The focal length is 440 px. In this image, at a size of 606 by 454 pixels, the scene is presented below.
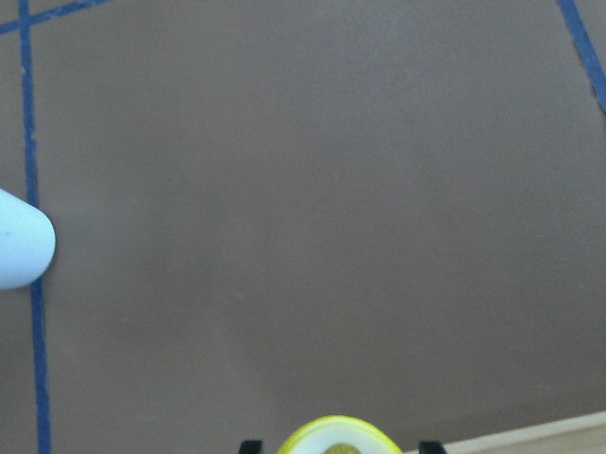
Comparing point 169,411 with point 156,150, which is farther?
point 156,150

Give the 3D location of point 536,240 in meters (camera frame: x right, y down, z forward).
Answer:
(0.140, 0.009, 0.263)

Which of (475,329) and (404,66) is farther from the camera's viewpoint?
(404,66)

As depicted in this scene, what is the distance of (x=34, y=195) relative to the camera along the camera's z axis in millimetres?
322

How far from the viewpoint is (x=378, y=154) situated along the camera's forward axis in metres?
0.289

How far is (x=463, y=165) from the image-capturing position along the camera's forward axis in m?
0.279

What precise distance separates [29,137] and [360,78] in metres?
0.253

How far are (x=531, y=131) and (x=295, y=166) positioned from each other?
15.2cm

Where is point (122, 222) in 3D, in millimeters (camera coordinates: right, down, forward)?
(-127, -2, 307)

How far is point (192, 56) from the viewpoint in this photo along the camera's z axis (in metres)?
0.326

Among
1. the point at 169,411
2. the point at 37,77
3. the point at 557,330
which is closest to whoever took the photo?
the point at 557,330

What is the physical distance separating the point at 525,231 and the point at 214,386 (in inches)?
8.42

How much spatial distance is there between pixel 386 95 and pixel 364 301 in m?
0.139

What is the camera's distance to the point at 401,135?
0.289 meters

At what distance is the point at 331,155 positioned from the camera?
0.294 m

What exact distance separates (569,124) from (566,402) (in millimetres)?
167

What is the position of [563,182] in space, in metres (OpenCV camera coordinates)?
(0.159, -0.027, 0.268)

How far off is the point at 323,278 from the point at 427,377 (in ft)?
0.277

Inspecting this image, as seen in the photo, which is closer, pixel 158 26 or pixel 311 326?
pixel 311 326

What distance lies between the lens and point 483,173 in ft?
0.906

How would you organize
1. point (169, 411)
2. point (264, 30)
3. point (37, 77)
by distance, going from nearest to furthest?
point (169, 411) → point (264, 30) → point (37, 77)

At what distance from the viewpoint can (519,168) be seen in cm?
27.4

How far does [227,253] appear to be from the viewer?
11.43 inches
